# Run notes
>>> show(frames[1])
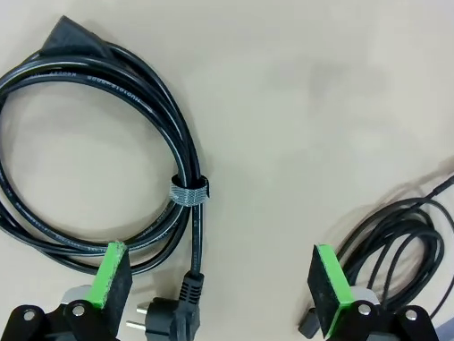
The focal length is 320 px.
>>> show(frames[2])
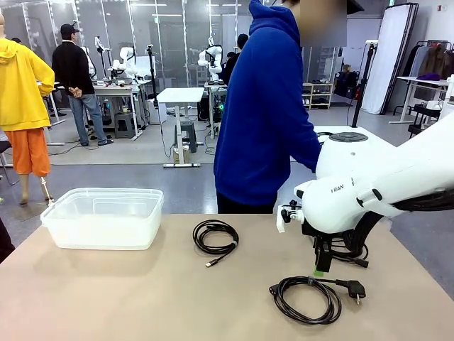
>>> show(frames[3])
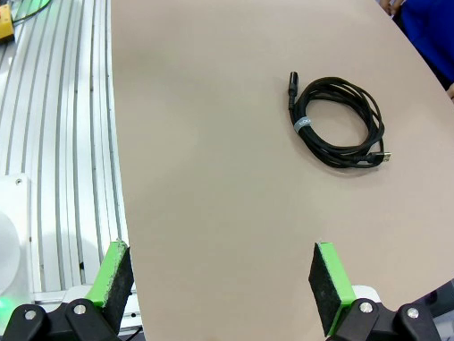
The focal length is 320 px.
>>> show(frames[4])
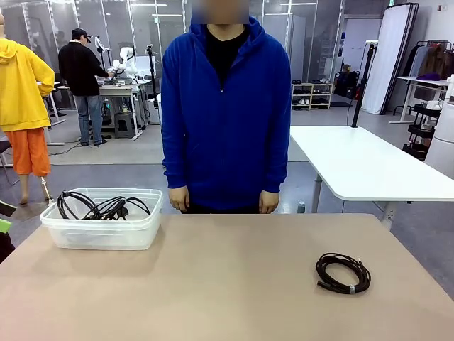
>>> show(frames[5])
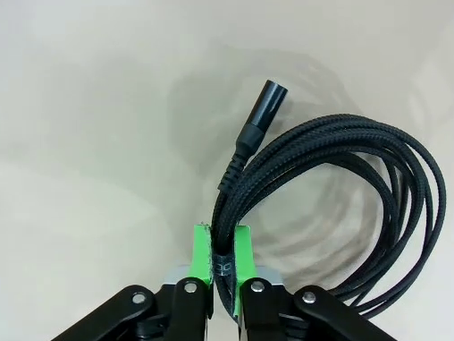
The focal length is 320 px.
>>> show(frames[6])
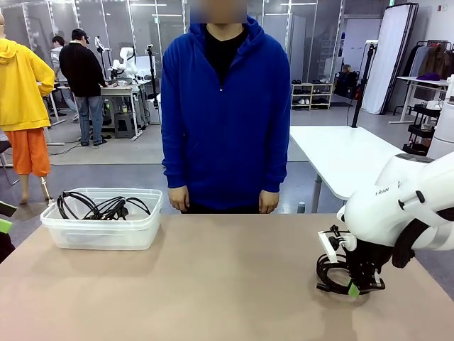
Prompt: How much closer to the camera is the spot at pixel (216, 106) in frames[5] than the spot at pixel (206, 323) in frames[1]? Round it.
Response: 9 centimeters

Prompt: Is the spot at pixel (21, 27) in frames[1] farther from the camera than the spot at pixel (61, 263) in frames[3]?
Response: nope

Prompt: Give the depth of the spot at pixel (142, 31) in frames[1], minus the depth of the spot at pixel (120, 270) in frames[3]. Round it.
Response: 4 centimeters

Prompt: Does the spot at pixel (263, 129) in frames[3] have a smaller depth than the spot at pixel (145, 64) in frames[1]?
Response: nope

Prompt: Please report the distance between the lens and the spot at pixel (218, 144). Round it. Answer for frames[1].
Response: 19 centimeters

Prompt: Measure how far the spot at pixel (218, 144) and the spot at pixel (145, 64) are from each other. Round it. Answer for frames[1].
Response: 6 centimeters

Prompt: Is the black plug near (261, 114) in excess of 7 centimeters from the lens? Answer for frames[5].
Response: yep

